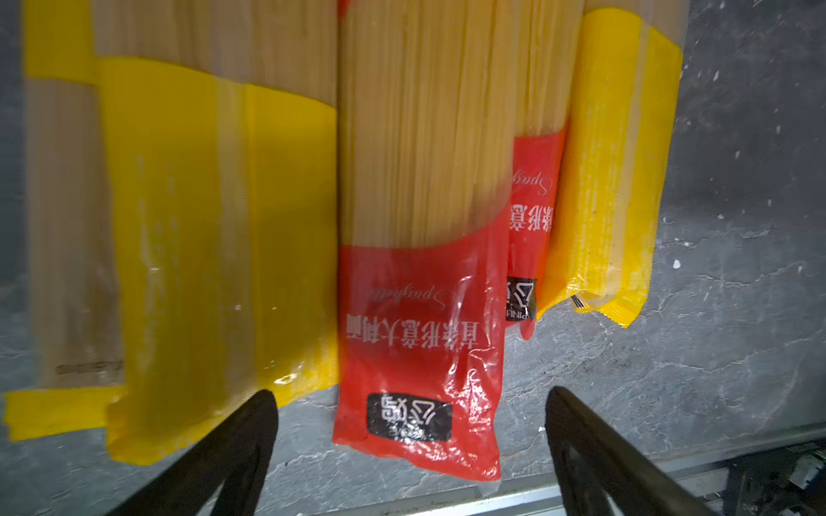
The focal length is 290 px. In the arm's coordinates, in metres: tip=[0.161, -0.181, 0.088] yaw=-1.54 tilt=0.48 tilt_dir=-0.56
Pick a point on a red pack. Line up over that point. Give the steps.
Red pack: at (537, 151)
Where the gripper would land: (388, 359)
Error right in the image ~ 0.074 m
Error up in the image ~ 0.092 m
Image right, in the arm's axes = (cos(yaw), sin(yaw)) = (cos(-1.54), sin(-1.54)) = (0.031, -1.000)
Image up, in the arm's axes = (-sin(yaw), cos(yaw)) = (1.000, 0.031)
Move = error right * image right + error up * image up = 0.074 * (0.031, -1.000) + 0.092 * (1.000, 0.031) = (0.094, -0.071) m
New position = tip + move = (0.161, -0.181) + (0.094, -0.071) = (0.255, -0.252) m
Distance to move = sqrt(0.094**2 + (-0.071)**2) = 0.118 m
Lined up to begin with (within 0.02 m)? 0.118 >= 0.02, so no
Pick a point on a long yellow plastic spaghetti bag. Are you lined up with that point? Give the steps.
Long yellow plastic spaghetti bag: at (629, 59)
Where the gripper would land: (388, 359)
Error right in the image ~ 0.130 m
Error up in the image ~ 0.139 m
Image right, in the arm's axes = (cos(yaw), sin(yaw)) = (cos(-1.54), sin(-1.54)) = (0.031, -1.000)
Image up, in the arm's axes = (-sin(yaw), cos(yaw)) = (1.000, 0.031)
Move = error right * image right + error up * image up = 0.130 * (0.031, -1.000) + 0.139 * (1.000, 0.031) = (0.143, -0.126) m
New position = tip + move = (0.161, -0.181) + (0.143, -0.126) = (0.304, -0.307) m
Distance to move = sqrt(0.143**2 + (-0.126)**2) = 0.191 m
Lined up (within 0.02 m)? 0.191 >= 0.02, so no
